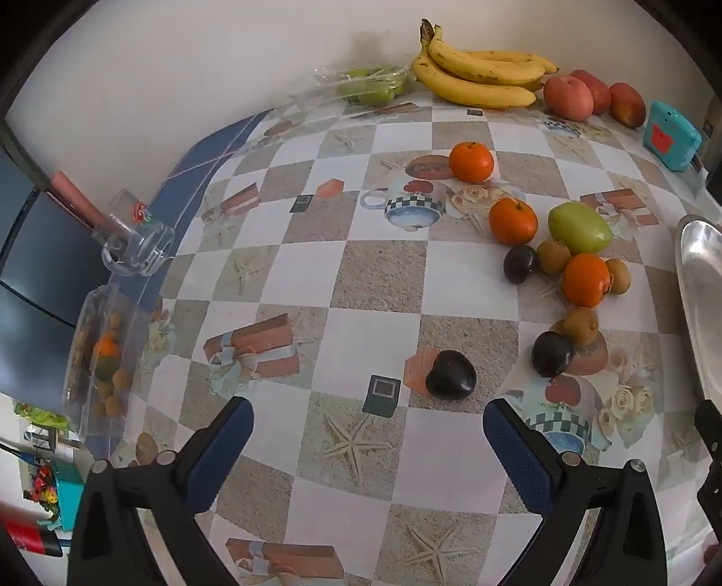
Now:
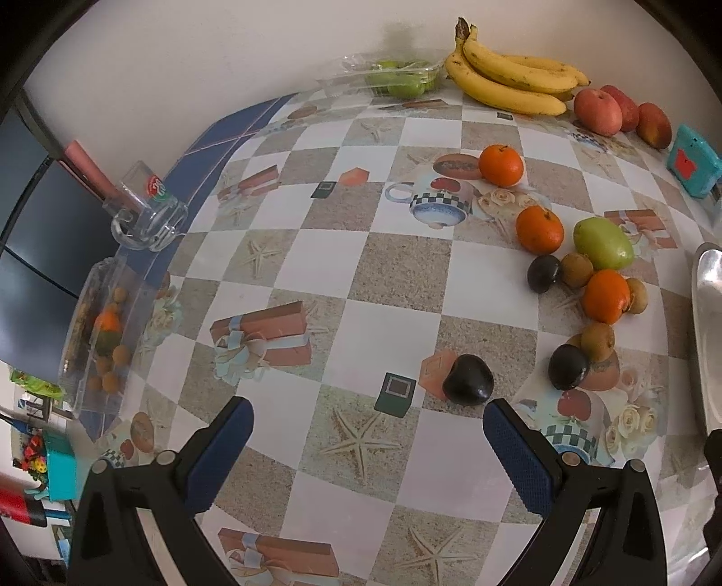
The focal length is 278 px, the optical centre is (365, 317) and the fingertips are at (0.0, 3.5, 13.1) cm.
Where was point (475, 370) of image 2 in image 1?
[456, 365]
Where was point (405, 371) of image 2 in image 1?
[390, 372]
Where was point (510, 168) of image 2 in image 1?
[480, 164]
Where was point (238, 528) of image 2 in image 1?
[244, 537]
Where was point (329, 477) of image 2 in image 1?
[326, 480]
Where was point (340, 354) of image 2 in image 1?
[326, 362]
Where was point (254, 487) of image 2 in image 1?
[256, 497]
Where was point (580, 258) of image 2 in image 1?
[556, 245]
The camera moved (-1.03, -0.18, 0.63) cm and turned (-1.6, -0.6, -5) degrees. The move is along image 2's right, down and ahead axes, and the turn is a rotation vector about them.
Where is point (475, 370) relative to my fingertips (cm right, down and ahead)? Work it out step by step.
Match in image 1: (456, 365)
Lens distortion: too large to triangulate
Depth ≈ 13.9 cm
Right of the camera ≈ 5.9 cm
Down from the camera ≈ 2.9 cm
Offset = (right, down, depth) − fingertips = (5.9, 2.9, 13.9) − (0.0, 3.5, 13.1) = (5.9, -0.6, 0.8) cm
Would the fingertips close on that exact spot? no
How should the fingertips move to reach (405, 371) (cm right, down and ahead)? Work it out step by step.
Match in image 1: (390, 372)
Lens distortion: small
With the camera's turn undone = (390, 372) rotated by (1.6, 0.6, 5) degrees = (388, 366)
Shift in x = 388 − 405 = -17 px
Pixels from centre = 388 − 365 = 23 px
Depth = (focal length × move right − pixels from centre × move ahead) / shift = (278 × (-1.03) − 23 × 0.63) / (-17) = (-286.34 − 14.49) / (-17) = -300.83 / (-17) = 17.7 cm
Right of the camera = (x − centre x) × depth / focal length = (405 − 365) × 17.7 / 278 = 2.5 cm
Down from the camera = (y − centre y) × depth / focal length = (371 − 317) × 17.7 / 278 = 3.4 cm
Offset = (right, down, depth) − fingertips = (2.5, 3.4, 17.7) − (0.0, 3.5, 13.1) = (2.5, -0.1, 4.6) cm
Would the fingertips close on that exact spot? no
